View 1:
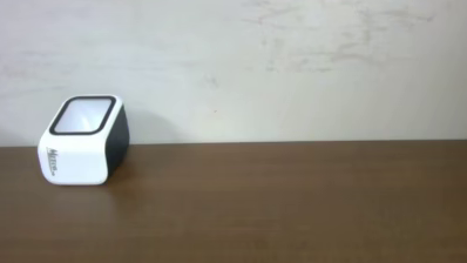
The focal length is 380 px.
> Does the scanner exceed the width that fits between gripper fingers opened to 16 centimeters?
nope
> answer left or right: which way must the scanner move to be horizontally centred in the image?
right
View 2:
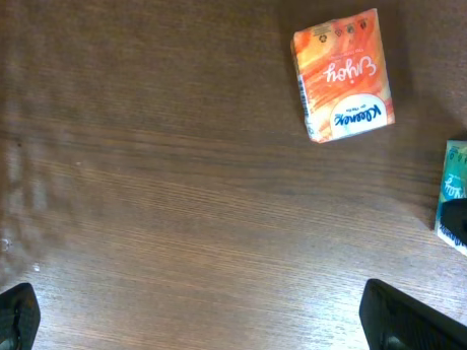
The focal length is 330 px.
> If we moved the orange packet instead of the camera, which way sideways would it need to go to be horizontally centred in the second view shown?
left
